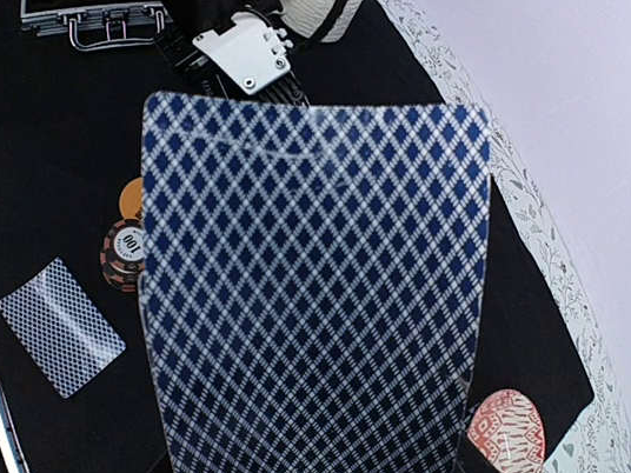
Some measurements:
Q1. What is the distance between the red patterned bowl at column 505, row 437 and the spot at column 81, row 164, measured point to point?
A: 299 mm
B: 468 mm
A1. B

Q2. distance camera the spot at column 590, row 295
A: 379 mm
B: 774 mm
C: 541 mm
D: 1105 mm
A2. C

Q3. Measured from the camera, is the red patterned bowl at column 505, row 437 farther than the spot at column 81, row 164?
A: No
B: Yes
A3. B

